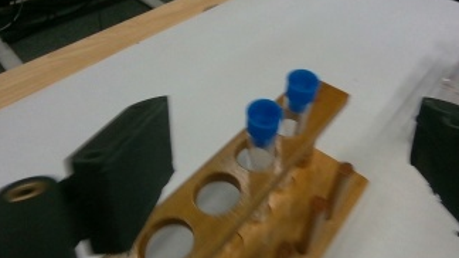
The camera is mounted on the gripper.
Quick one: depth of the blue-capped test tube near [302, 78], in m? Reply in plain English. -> The camera is separated from the blue-capped test tube near [302, 78] by 0.155 metres.
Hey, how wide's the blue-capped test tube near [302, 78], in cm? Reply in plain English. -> The blue-capped test tube near [302, 78] is approximately 1.4 centimetres in width.
